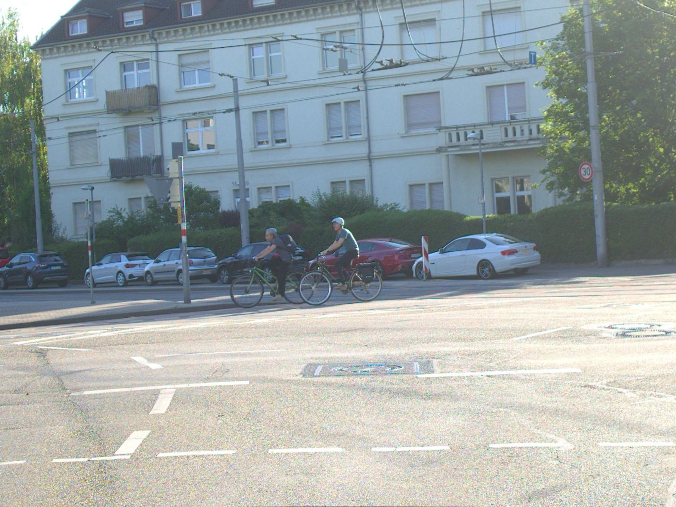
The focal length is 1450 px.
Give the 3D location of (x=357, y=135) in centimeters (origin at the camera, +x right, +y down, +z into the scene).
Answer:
(98, -584, 7244)

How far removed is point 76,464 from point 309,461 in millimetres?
1565

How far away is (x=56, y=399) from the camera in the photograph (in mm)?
13084

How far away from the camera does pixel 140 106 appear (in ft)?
256

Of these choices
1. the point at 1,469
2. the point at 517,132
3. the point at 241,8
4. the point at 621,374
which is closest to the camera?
the point at 1,469

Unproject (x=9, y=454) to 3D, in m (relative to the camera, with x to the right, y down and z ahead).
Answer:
(-2.23, 1.36, 9.86)

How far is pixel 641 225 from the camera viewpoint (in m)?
44.5

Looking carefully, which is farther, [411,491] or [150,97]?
[150,97]

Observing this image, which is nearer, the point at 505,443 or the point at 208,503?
the point at 208,503

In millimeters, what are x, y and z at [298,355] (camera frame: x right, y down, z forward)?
(-437, 1122, 16049)

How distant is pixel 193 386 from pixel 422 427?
340 centimetres

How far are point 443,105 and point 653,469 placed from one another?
6218cm

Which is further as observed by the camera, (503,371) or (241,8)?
(241,8)

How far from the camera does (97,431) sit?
35.5ft

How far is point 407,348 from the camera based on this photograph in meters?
16.4

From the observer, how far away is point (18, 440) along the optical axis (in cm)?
1068

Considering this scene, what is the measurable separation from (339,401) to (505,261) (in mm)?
32942

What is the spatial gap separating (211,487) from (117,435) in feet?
7.78

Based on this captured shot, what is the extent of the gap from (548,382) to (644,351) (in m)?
2.61

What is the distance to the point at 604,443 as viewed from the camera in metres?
9.47

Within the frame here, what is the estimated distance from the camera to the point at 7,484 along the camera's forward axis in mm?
8729

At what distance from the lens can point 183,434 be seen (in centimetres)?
1042

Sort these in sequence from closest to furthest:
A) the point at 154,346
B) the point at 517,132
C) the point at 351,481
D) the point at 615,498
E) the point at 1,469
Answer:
the point at 615,498
the point at 351,481
the point at 1,469
the point at 154,346
the point at 517,132
